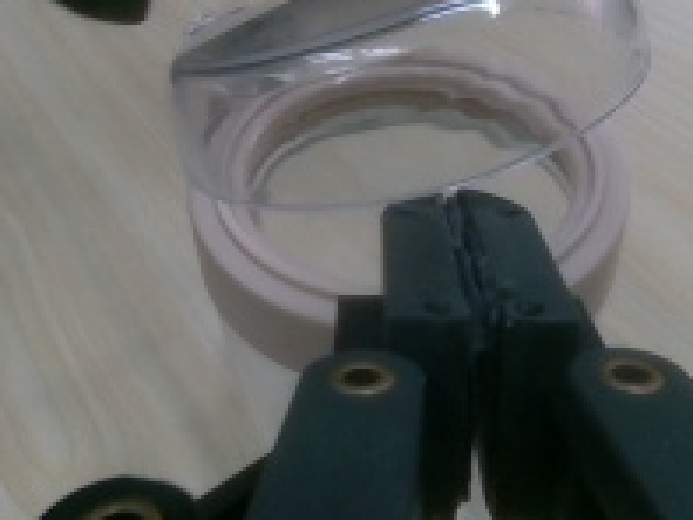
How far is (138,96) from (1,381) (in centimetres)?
13.8

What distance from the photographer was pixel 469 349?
0.254 feet

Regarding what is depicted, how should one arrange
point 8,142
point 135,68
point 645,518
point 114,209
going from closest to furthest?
point 645,518 < point 114,209 < point 8,142 < point 135,68

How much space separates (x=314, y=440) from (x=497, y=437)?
0.077 feet

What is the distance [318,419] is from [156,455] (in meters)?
0.151

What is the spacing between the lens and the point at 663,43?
0.325 m

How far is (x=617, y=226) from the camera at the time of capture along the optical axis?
12.5 cm

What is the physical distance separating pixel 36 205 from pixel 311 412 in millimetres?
236

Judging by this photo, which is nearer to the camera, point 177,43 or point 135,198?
point 135,198

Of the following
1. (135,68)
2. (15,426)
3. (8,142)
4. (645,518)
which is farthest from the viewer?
(135,68)

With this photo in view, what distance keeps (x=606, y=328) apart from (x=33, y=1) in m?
0.314

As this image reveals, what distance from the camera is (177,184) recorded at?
11.00 inches

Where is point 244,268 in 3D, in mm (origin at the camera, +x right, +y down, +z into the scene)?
(-16, 1, 122)

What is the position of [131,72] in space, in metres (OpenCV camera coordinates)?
(-0.093, -0.082, 0.329)

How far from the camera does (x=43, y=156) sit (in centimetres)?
29.2

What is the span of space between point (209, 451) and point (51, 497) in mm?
40

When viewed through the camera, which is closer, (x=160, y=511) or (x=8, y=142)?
(x=160, y=511)

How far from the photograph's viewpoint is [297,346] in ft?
0.398

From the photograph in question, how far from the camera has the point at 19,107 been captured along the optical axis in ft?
1.033

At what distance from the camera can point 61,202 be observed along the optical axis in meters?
0.275

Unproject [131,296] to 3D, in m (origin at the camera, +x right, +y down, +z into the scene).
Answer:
(-0.067, 0.011, 0.244)

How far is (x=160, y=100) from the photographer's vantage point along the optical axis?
313mm

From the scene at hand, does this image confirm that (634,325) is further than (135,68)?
No
